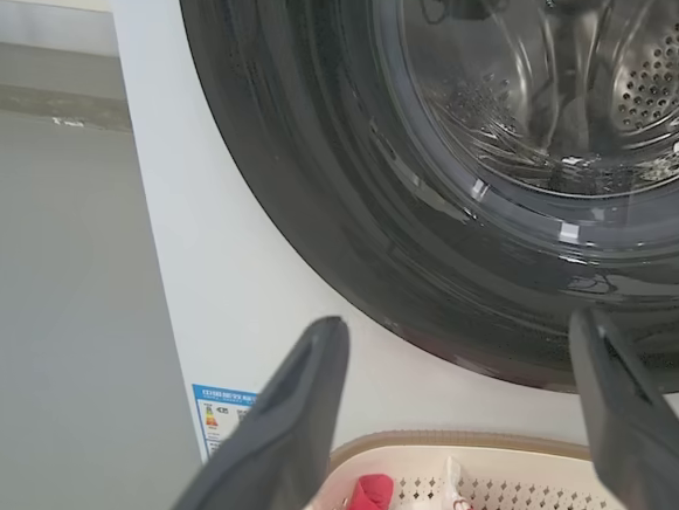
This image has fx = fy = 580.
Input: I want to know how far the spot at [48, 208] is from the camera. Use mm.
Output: Roughly 985 mm.
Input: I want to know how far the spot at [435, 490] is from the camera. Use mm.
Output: Roughly 463 mm.
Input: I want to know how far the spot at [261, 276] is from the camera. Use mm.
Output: Roughly 427 mm.
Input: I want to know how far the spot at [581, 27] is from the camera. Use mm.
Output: Roughly 315 mm.
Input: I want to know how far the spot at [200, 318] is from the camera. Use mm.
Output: Roughly 468 mm.
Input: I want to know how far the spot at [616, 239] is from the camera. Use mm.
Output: Roughly 360 mm.
